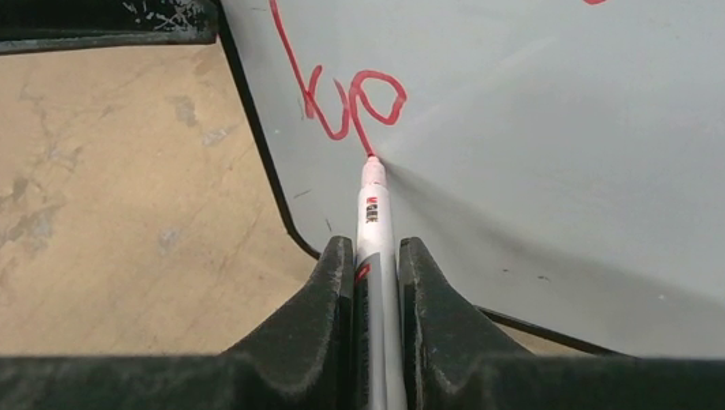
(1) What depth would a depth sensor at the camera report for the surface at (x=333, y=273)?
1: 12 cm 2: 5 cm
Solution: 1
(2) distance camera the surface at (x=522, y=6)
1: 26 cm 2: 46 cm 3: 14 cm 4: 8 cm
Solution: 3
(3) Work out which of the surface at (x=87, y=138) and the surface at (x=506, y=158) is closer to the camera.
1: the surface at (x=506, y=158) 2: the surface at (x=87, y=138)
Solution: 1
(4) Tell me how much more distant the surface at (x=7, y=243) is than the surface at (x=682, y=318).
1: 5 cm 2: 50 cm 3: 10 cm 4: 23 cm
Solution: 4
